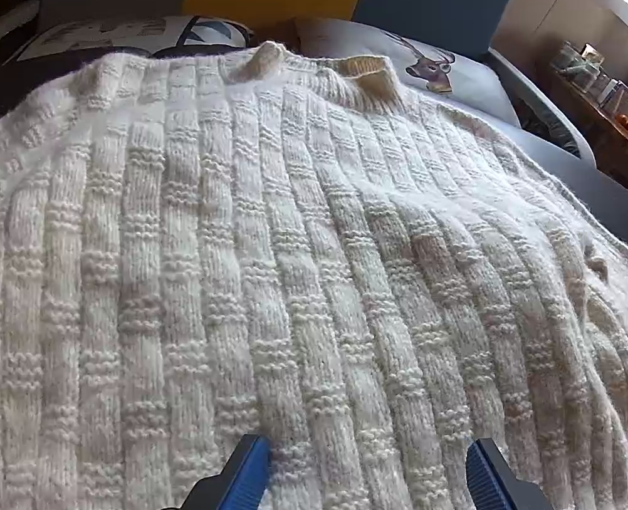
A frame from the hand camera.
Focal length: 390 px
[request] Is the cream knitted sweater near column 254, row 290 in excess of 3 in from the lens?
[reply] Yes.
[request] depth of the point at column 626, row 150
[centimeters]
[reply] 82.7 cm.
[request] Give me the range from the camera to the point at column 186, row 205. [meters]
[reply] 0.164 m.
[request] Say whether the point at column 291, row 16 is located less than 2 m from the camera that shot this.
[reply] Yes.
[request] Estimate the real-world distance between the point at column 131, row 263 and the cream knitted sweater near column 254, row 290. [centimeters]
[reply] 5.0 cm.
